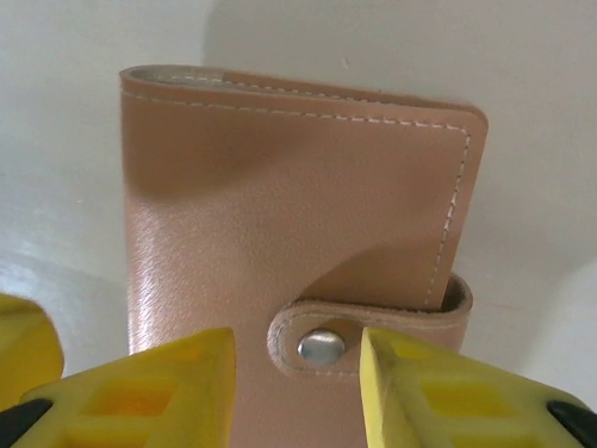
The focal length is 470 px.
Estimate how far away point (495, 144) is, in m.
0.103
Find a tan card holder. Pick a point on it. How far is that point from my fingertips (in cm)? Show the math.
Where the fingertips would meet: pixel (298, 352), depth ≈ 9.4 cm
Tan card holder: pixel (296, 209), depth ≈ 9.4 cm
Ahead = object depth - fingertip depth = 9.4 - 9.4 = 0.0 cm
Right of the fingertips ≈ -0.1 cm
Down from the fingertips ≈ -2.9 cm
Distance = √(ahead² + right² + down²) = √(0.0² + (-0.1)² + (-2.9)²) = 2.9 cm
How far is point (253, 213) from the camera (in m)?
0.095
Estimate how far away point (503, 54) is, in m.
0.096
